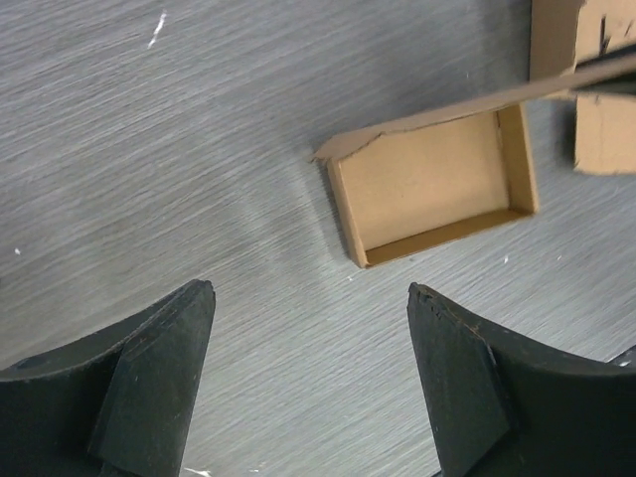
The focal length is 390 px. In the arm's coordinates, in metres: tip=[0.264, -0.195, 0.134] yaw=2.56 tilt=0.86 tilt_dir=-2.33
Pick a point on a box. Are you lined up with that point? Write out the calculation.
Box: at (422, 181)
Going straight down, the gripper lands at: (276, 260)
Gap right in the image ≈ 0.102 m
Gap up in the image ≈ 0.055 m
Image right, in the arm's axes = (cos(yaw), sin(yaw)) = (cos(2.56), sin(2.56)) = (-0.836, 0.549)
Image up, in the arm's axes = (-sin(yaw), cos(yaw)) = (-0.549, -0.836)
Move = gap right × image right + gap up × image up = 0.102 × (-0.836, 0.549) + 0.055 × (-0.549, -0.836) = (-0.115, 0.010) m
Goal = tip + move = (0.264, -0.195) + (-0.115, 0.010) = (0.149, -0.185) m
Distance to move = √((-0.115)² + 0.010²) = 0.115 m
Lined up (within 0.02 m)? 0.115 ≥ 0.02, so no
